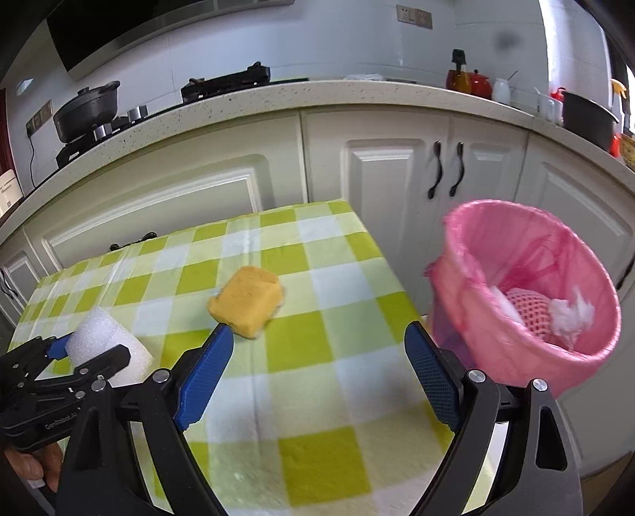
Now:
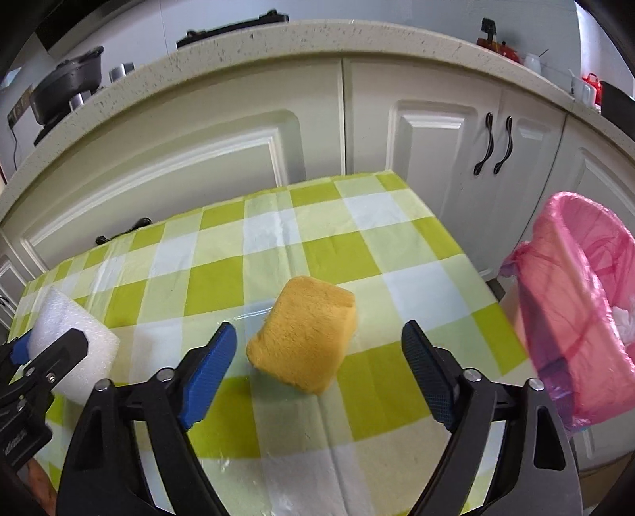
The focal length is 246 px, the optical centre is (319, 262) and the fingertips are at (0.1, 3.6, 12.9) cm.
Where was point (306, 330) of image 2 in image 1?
[243, 293]
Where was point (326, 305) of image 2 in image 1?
[259, 281]
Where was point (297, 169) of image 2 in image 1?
[268, 199]
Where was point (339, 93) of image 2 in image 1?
[298, 139]
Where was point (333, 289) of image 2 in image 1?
[265, 272]
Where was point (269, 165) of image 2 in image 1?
[247, 196]
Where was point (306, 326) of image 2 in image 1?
[244, 291]
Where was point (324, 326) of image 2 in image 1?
[254, 292]
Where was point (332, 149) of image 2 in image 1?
[295, 183]
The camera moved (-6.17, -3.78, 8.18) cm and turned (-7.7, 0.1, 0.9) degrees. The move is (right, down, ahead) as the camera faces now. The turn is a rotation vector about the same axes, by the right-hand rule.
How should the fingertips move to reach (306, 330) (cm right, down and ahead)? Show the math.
In image 1: (243, 293)
Lens distortion: small
Corrected for the turn = (243, 293) rotated by (7.7, -0.1, -0.9) degrees = (243, 261)
Disparity in y = 261 - 330 = -69 px
Pixels from centre = 261 - 262 = -1 px
Depth = (focal length * move down - pixels from centre * move ahead) / disparity = (246 * (-3.78) - (-1) * 8.18) / (-69) = (-929.88 - (-8.18)) / (-69) = -921.7 / (-69) = 13.4 cm
Right of the camera = (x - centre x) * depth / focal length = (306 - 319) * 13.4 / 246 = -0.7 cm
Down from the camera = (y - centre y) * depth / focal length = (330 - 262) * 13.4 / 246 = 3.7 cm
Offset = (right, down, depth) - fingertips = (-0.7, 3.7, 13.4) - (0.1, 3.6, 12.9) = (-0.8, 0.1, 0.5) cm
Between the fingers? yes
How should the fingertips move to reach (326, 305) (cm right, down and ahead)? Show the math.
In image 1: (259, 281)
Lens distortion: small
Corrected for the turn = (259, 281) rotated by (7.7, -0.1, -0.9) degrees = (259, 249)
Disparity in x = 259 - 326 = -67 px
Pixels from centre = 259 - 319 = -60 px
Depth = (focal length * move right - pixels from centre * move ahead) / disparity = (246 * (-6.17) - (-60) * 8.18) / (-67) = (-1517.82 - (-490.8)) / (-67) = -1027.02 / (-67) = 15.3 cm
Right of the camera = (x - centre x) * depth / focal length = (326 - 319) * 15.3 / 246 = 0.4 cm
Down from the camera = (y - centre y) * depth / focal length = (305 - 262) * 15.3 / 246 = 2.7 cm
Offset = (right, down, depth) - fingertips = (0.4, 2.7, 15.3) - (0.1, 3.6, 12.9) = (0.3, -0.9, 2.4) cm
Between the fingers? no
